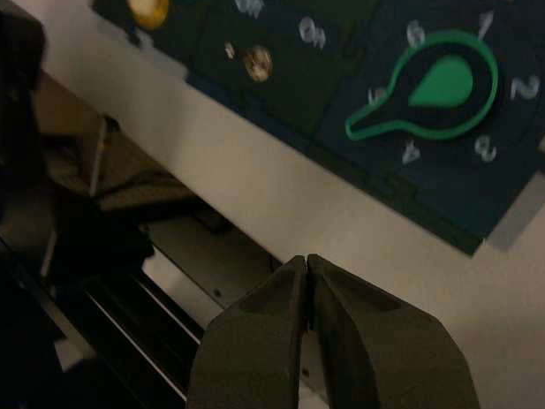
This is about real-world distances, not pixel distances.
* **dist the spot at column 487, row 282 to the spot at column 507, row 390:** 7.1 centimetres
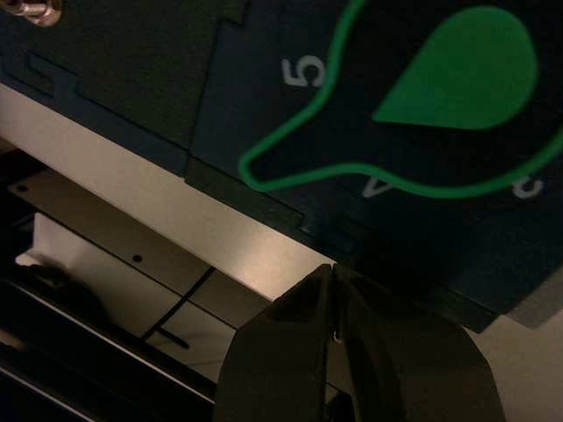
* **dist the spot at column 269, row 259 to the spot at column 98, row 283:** 33.5 centimetres
